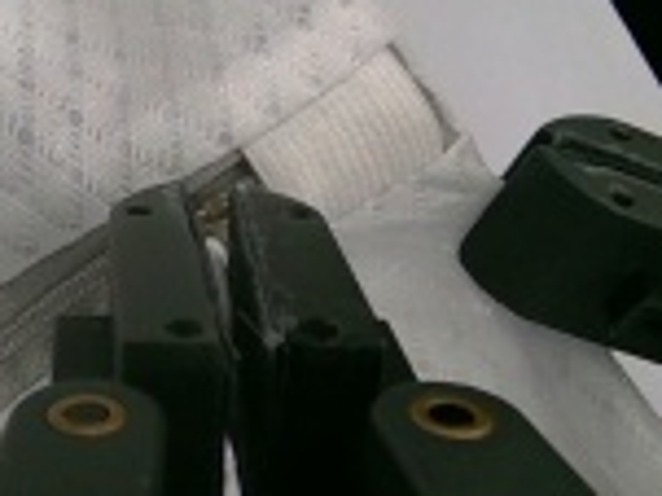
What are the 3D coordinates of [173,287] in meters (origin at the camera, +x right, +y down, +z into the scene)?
(-0.015, 0.004, 0.089)

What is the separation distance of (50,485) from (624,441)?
0.325ft

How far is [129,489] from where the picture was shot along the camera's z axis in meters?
0.063

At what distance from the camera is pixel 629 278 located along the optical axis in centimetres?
13.6

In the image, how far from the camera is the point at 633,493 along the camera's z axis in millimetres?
138

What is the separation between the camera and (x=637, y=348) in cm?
14.0

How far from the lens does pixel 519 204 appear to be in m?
0.134

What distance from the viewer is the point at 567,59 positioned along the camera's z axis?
0.394 meters

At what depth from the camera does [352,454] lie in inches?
3.24

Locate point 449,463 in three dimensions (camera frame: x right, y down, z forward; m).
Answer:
(0.008, 0.015, 0.069)

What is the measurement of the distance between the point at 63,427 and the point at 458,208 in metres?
0.079

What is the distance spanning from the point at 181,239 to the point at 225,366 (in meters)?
0.021

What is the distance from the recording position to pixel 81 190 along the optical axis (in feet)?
0.459

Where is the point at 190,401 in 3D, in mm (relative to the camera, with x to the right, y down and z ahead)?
(-12, 13, 80)

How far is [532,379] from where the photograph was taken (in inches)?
5.59
